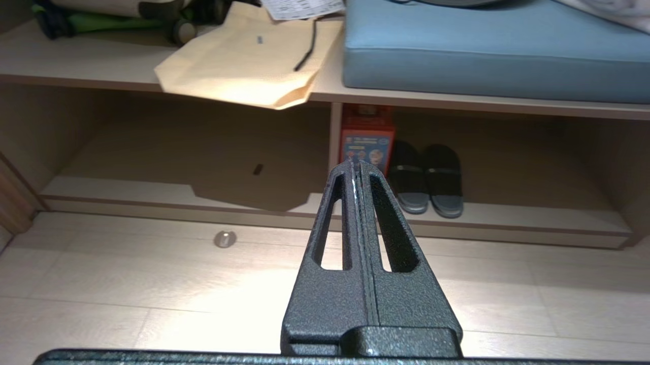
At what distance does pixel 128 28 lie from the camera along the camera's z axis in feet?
2.577

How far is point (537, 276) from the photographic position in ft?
2.766

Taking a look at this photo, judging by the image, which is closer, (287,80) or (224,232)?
(287,80)

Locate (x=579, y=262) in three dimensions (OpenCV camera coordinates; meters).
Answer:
(0.670, 0.209, 0.872)

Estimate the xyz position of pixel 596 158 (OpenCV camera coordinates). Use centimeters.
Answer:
(80.8, -7.8, 98.7)

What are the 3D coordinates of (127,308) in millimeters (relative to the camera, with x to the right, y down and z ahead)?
(-457, 285, 750)

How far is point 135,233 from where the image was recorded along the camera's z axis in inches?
35.10

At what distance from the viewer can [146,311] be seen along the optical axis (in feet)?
2.446

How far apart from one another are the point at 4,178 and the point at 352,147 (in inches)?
34.02

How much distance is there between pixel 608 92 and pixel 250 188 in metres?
0.821

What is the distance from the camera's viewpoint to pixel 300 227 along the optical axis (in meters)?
0.912

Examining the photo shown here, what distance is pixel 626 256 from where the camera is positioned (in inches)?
34.98

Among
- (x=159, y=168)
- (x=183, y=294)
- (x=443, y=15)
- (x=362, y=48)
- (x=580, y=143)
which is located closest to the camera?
(x=362, y=48)

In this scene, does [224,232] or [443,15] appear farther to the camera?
[224,232]

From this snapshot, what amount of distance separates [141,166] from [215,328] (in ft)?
1.761

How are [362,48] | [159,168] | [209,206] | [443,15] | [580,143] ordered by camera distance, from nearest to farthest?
[362,48] → [443,15] → [209,206] → [159,168] → [580,143]

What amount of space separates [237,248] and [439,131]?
75.2 cm

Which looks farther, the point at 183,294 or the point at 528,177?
the point at 528,177

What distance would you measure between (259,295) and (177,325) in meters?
0.188

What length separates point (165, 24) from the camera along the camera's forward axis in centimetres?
69.7

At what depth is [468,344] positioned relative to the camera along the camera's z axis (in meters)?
0.714

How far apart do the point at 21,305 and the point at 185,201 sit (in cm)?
41.7

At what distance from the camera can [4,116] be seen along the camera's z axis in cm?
78.2
